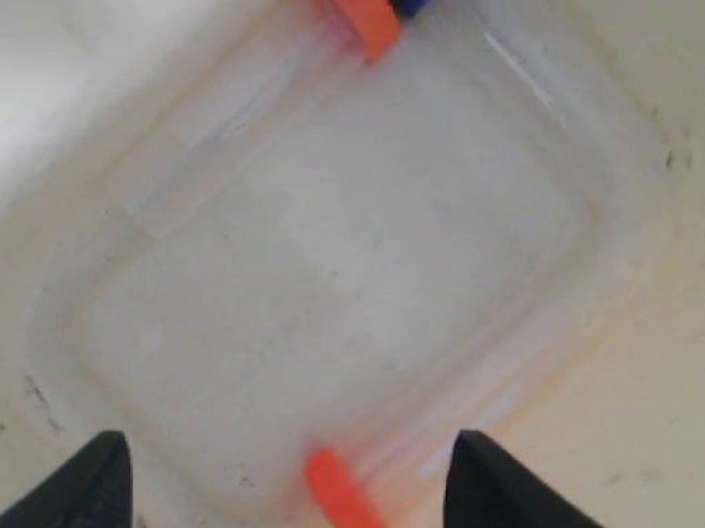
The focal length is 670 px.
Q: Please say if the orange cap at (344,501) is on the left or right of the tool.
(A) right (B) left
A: A
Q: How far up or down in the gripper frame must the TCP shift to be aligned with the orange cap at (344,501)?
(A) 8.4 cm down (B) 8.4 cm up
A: A
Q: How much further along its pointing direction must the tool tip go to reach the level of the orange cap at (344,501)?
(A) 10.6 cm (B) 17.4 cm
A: A
